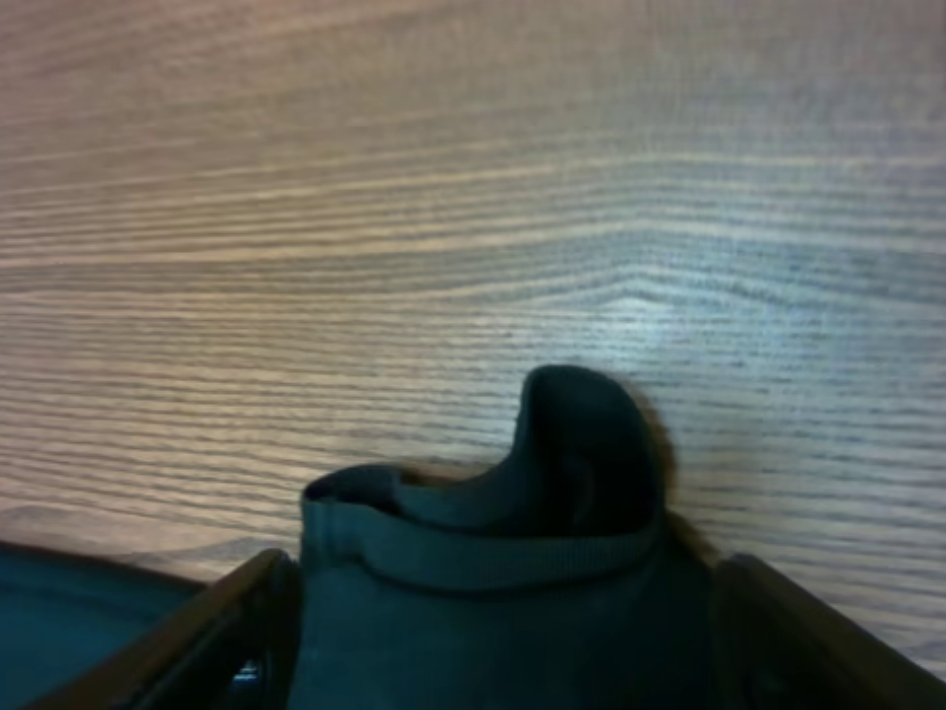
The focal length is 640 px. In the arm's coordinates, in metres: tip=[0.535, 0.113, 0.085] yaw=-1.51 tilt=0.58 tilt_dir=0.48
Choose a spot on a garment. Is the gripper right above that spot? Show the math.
Garment: pixel (507, 584)
Going straight down, the gripper lands at: (584, 508)
Offset right in the image ≈ -0.020 m
Offset up in the image ≈ -0.021 m
Image right, in the arm's axes = (cos(yaw), sin(yaw)) = (cos(-1.51), sin(-1.51)) = (0.061, -0.998)
Image up, in the arm's axes = (-sin(yaw), cos(yaw)) = (0.998, 0.061)
Move = offset right * image right + offset up * image up = -0.020 * (0.061, -0.998) + (-0.021) * (0.998, 0.061) = (-0.022, 0.019) m
Target = tip + move = (0.535, 0.113) + (-0.022, 0.019) = (0.513, 0.132) m
Length of the move = sqrt((-0.022)^2 + 0.019^2) = 0.029 m
Lined up (within 0.02 m)? 0.029 >= 0.02, so no
